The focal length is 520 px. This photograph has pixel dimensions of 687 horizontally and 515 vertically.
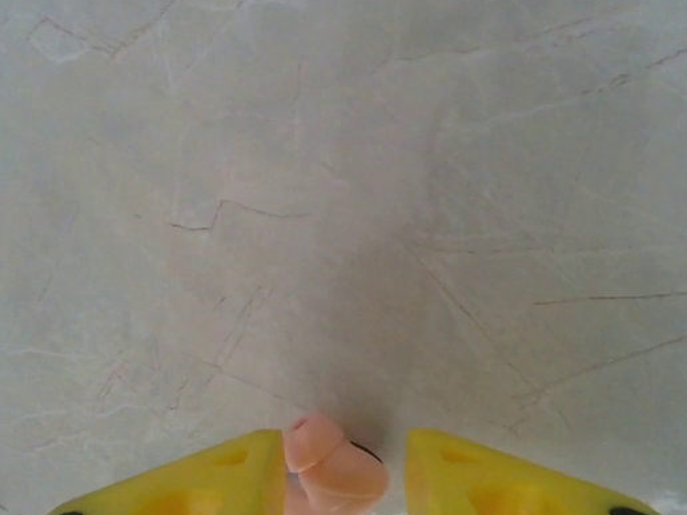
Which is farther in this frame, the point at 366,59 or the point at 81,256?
the point at 81,256

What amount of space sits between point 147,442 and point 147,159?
0.232 feet

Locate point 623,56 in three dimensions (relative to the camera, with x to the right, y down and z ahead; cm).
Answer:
(4.1, -3.0, 7.7)

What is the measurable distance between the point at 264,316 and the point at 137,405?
46 mm

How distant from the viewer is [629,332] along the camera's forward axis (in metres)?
0.09

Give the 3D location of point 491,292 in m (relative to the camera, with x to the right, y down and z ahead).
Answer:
(0.026, 0.006, 0.092)

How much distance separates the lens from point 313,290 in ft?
0.34

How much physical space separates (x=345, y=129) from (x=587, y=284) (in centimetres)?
4.9

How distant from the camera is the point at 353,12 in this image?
0.288 feet

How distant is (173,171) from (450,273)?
0.194 ft

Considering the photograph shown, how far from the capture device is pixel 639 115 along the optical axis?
0.257ft

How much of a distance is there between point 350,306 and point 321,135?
33mm

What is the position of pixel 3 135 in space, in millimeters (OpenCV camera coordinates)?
(-79, -28, 119)

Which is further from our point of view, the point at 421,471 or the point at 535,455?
the point at 535,455

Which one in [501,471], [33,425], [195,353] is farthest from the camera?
[33,425]

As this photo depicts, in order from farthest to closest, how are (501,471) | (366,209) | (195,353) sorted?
(195,353) > (366,209) > (501,471)

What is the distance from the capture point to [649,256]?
0.272ft

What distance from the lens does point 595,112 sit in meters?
0.08

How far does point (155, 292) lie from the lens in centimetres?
11.6

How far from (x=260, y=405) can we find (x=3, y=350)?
7.7 centimetres

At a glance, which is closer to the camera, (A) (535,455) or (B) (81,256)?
(A) (535,455)

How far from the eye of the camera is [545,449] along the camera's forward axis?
0.10m

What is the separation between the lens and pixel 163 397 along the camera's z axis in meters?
0.12
